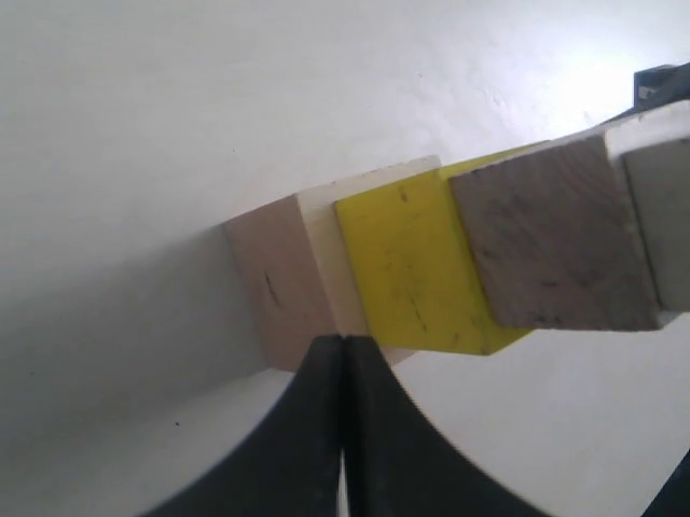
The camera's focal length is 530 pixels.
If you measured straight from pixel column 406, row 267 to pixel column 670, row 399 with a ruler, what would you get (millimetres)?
Approximately 411 millimeters

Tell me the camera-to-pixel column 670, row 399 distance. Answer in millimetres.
Approximately 468 millimeters

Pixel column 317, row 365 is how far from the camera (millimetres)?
Approximately 99 millimeters

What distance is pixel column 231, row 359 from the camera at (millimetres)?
Approximately 262 millimeters

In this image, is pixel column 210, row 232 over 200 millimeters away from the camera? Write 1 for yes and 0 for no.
1

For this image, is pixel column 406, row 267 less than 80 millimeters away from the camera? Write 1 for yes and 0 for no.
0

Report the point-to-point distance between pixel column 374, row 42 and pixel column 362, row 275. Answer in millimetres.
Approximately 191 millimeters

